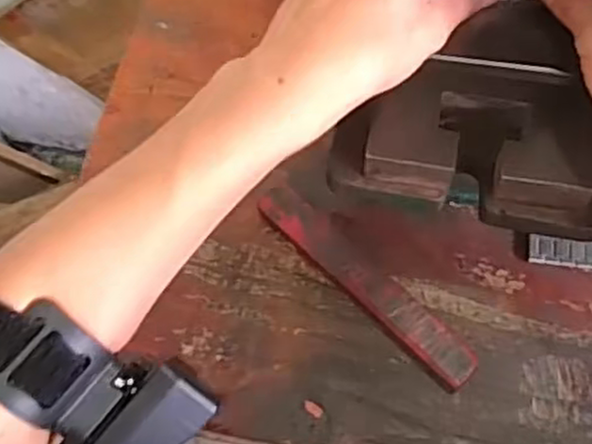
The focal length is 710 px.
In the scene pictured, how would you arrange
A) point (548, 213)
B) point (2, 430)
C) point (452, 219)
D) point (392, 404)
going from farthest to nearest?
point (452, 219) > point (392, 404) > point (548, 213) > point (2, 430)

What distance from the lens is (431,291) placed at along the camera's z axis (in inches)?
15.53

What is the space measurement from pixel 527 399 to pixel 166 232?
216mm

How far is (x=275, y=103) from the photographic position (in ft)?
0.894

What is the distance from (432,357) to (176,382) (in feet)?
0.484

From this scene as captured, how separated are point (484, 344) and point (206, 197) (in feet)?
0.621

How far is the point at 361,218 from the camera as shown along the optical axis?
1.362 feet

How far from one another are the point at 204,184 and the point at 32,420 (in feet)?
0.339

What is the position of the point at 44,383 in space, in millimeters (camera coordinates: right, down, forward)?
(-86, 55, 248)

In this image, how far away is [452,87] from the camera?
1.073ft

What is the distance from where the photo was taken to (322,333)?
388mm

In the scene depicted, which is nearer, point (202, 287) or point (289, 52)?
point (289, 52)

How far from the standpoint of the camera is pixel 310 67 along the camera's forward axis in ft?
0.895

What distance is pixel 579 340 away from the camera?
0.376 metres

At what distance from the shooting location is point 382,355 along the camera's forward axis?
0.382 m

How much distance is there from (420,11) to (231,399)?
0.217 meters

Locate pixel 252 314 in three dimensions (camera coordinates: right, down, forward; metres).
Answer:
(-0.024, 0.051, 0.394)

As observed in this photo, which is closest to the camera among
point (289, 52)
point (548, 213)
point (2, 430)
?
point (2, 430)

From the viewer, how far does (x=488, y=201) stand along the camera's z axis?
327mm

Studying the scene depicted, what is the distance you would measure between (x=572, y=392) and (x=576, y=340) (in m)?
0.028

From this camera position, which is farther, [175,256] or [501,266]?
[501,266]

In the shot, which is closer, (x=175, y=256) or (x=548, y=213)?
(x=175, y=256)

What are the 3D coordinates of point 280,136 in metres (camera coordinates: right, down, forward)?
(-0.006, -0.033, 0.277)
